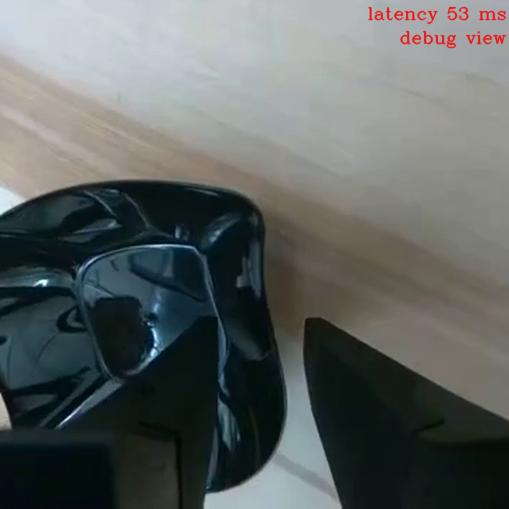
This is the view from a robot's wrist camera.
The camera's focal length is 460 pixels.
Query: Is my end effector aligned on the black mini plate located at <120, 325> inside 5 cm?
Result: yes
